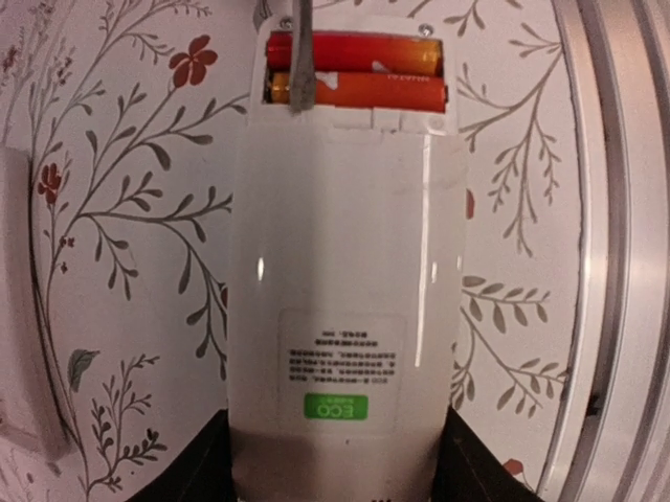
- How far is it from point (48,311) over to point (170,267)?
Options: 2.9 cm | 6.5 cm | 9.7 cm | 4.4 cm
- 6.5 cm
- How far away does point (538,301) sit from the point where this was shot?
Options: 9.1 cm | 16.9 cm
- 9.1 cm
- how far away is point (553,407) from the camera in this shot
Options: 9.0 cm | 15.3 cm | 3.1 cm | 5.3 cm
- 9.0 cm
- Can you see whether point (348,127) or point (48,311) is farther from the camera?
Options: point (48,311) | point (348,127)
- point (48,311)
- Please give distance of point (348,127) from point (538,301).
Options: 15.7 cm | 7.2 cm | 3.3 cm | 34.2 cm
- 7.2 cm
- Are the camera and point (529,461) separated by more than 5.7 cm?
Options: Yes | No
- Yes
